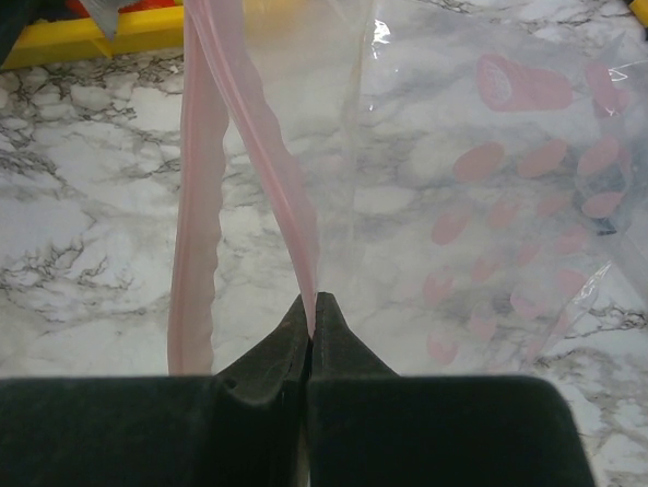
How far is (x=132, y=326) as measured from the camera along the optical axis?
38.9cm

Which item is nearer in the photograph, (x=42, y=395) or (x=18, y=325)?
(x=42, y=395)

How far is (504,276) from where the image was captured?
37.6 centimetres

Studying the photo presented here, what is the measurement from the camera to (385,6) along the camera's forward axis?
0.400 m

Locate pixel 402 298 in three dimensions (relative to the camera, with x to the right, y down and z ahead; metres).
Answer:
(0.070, 0.049, 0.379)

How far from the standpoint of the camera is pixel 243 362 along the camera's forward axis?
0.089m

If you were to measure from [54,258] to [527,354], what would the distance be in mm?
436

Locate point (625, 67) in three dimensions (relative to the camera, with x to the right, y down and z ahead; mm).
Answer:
(278, -162, 384)

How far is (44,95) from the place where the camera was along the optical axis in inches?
16.10

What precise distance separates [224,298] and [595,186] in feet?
1.140

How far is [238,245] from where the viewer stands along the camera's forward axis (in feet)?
1.278

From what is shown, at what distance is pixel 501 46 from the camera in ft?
1.284

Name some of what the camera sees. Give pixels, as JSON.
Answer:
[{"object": "clear bag", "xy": [507, 146]}]

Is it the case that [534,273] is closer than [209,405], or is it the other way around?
[209,405]

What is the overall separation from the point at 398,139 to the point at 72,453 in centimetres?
38.5

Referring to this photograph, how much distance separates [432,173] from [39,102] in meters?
0.374

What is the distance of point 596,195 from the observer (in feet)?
1.233

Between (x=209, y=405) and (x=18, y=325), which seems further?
(x=18, y=325)
